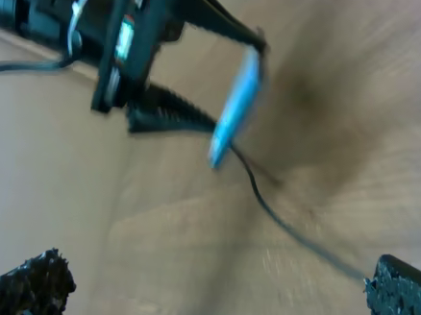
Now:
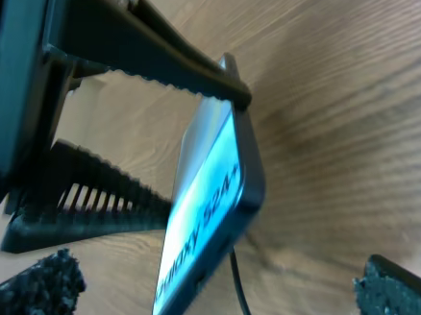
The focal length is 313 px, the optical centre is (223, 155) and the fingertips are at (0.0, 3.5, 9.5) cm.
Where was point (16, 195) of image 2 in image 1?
[132, 103]
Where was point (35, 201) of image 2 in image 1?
[142, 108]
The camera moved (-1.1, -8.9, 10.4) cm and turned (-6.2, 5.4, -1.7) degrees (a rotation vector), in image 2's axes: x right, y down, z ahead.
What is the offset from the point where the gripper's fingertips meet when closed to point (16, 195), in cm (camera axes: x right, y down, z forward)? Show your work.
In image 1: (132, 103)
Lens distortion: small
Corrected for the turn = (132, 103) rotated by (6.2, -5.4, 1.7) degrees = (98, 62)
Parallax in y = 62 - 195 = -133 px
Pixels from centre = 62 - 155 = -93 px
Depth = (focal length * move down - pixels from centre * move ahead) / parallax = (313 * (-8.9) - (-93) * 10.4) / (-133) = (-2785.7 - (-967.2)) / (-133) = -1818.5 / (-133) = 13.7 cm
Right of the camera = (x - centre x) * depth / focal length = (16 - 223) * 13.7 / 313 = -9.1 cm
Down from the camera = (y - centre y) * depth / focal length = (195 - 155) * 13.7 / 313 = 1.8 cm
Offset = (right, down, depth) - fingertips = (-9.1, 1.8, 13.7) - (0.0, 3.5, 9.5) = (-9.1, -1.7, 4.2) cm
Is that point where the fingertips would close? no
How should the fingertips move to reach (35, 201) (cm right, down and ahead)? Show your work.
In image 1: (142, 108)
Lens distortion: small
Corrected for the turn = (142, 108) rotated by (6.2, -5.4, 1.7) degrees = (109, 68)
Parallax in y = 68 - 201 = -133 px
Pixels from centre = 68 - 155 = -87 px
Depth = (focal length * move down - pixels from centre * move ahead) / parallax = (313 * (-8.9) - (-87) * 10.4) / (-133) = (-2785.7 - (-904.8)) / (-133) = -1880.9 / (-133) = 14.1 cm
Right of the camera = (x - centre x) * depth / focal length = (35 - 223) * 14.1 / 313 = -8.5 cm
Down from the camera = (y - centre y) * depth / focal length = (201 - 155) * 14.1 / 313 = 2.1 cm
Offset = (right, down, depth) - fingertips = (-8.5, 2.1, 14.1) - (0.0, 3.5, 9.5) = (-8.5, -1.4, 4.6) cm
Is that point where the fingertips would close? no
